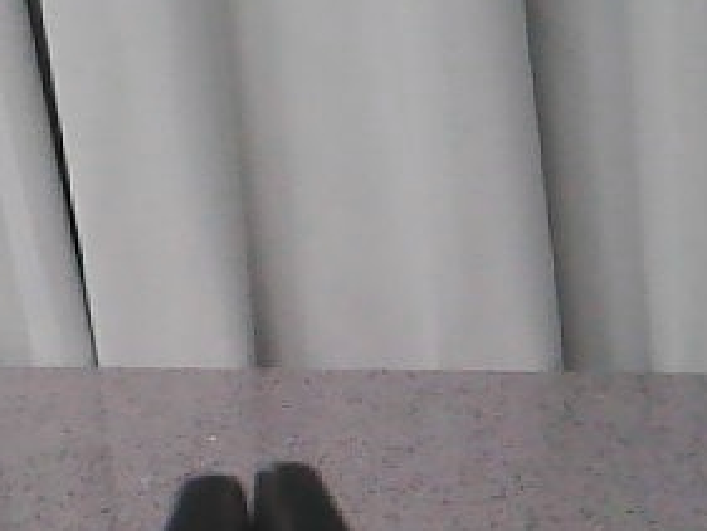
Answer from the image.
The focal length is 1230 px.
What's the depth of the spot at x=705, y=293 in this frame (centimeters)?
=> Approximately 62.5cm
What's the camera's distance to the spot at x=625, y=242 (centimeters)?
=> Approximately 63.8cm
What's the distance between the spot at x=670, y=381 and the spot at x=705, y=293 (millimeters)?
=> Approximately 48mm
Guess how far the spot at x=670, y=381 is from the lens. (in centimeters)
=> Approximately 63.5cm
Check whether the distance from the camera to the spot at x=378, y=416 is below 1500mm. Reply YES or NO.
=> YES
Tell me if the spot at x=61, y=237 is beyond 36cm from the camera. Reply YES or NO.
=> YES
